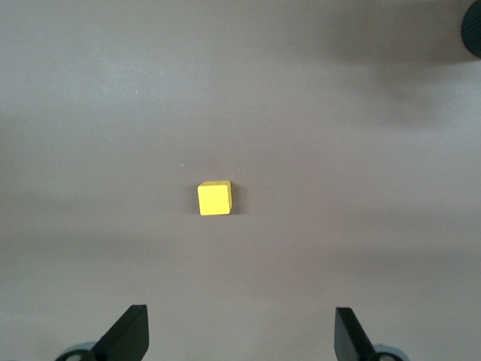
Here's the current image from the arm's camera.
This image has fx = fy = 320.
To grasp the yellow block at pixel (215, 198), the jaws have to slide left.
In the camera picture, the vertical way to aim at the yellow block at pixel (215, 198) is up.
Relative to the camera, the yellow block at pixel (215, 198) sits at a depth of 53 cm.
